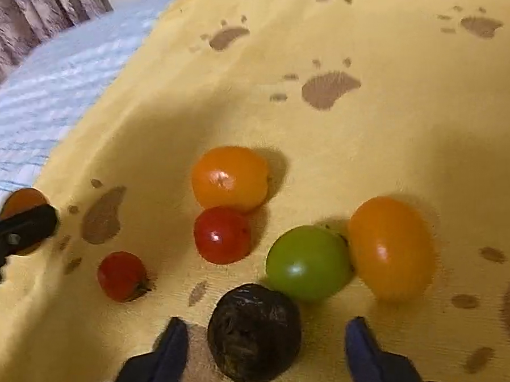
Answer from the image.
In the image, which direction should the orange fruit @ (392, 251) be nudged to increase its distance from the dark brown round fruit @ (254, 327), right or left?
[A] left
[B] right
[B]
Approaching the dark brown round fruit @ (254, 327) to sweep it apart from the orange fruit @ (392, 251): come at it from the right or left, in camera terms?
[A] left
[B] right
[B]
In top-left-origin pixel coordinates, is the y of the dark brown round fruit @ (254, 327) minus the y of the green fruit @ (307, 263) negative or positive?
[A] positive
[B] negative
[A]
